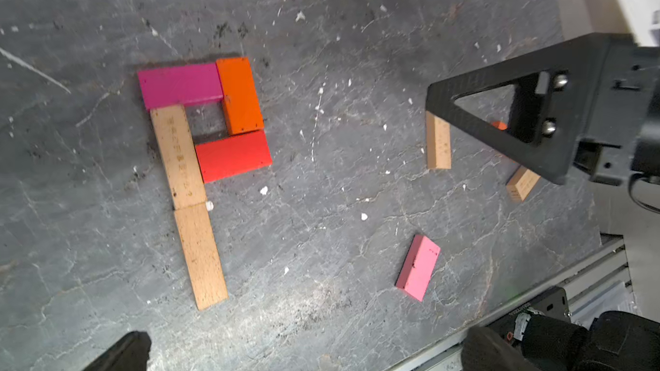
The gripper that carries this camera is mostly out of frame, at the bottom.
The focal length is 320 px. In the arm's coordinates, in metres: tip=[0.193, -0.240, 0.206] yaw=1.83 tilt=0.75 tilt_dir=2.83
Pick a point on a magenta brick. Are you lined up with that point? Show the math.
Magenta brick: at (179, 84)
Spot straight below the gripper: (206, 271)
Error right in the image ≈ -0.027 m
Error up in the image ≈ 0.137 m
Image right, in the arm's axes = (cos(yaw), sin(yaw)) = (cos(1.83), sin(1.83)) = (-0.256, 0.967)
Image up, in the arm's axes = (-sin(yaw), cos(yaw)) = (-0.967, -0.256)
Move = error right * image right + error up * image up = -0.027 * (-0.256, 0.967) + 0.137 * (-0.967, -0.256) = (-0.126, -0.061) m
New position = tip + move = (0.193, -0.240) + (-0.126, -0.061) = (0.067, -0.301) m
Distance to move = sqrt((-0.126)^2 + (-0.061)^2) = 0.140 m
Lined up (within 0.02 m)? 0.140 >= 0.02, so no
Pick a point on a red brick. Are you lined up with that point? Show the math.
Red brick: at (233, 155)
Spot straight below the gripper: (206, 271)
Error right in the image ≈ 0.019 m
Error up in the image ≈ 0.087 m
Image right, in the arm's axes = (cos(yaw), sin(yaw)) = (cos(1.83), sin(1.83)) = (-0.256, 0.967)
Image up, in the arm's axes = (-sin(yaw), cos(yaw)) = (-0.967, -0.256)
Move = error right * image right + error up * image up = 0.019 * (-0.256, 0.967) + 0.087 * (-0.967, -0.256) = (-0.089, -0.004) m
New position = tip + move = (0.193, -0.240) + (-0.089, -0.004) = (0.104, -0.244) m
Distance to move = sqrt((-0.089)^2 + (-0.004)^2) = 0.089 m
Lined up (within 0.02 m)? 0.089 >= 0.02, so no
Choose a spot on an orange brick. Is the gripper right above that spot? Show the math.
Orange brick: at (240, 94)
Spot straight below the gripper: (206, 271)
Error right in the image ≈ 0.023 m
Error up in the image ≈ 0.137 m
Image right, in the arm's axes = (cos(yaw), sin(yaw)) = (cos(1.83), sin(1.83)) = (-0.256, 0.967)
Image up, in the arm's axes = (-sin(yaw), cos(yaw)) = (-0.967, -0.256)
Move = error right * image right + error up * image up = 0.023 * (-0.256, 0.967) + 0.137 * (-0.967, -0.256) = (-0.138, -0.013) m
New position = tip + move = (0.193, -0.240) + (-0.138, -0.013) = (0.055, -0.253) m
Distance to move = sqrt((-0.138)^2 + (-0.013)^2) = 0.139 m
Lined up (within 0.02 m)? 0.139 >= 0.02, so no
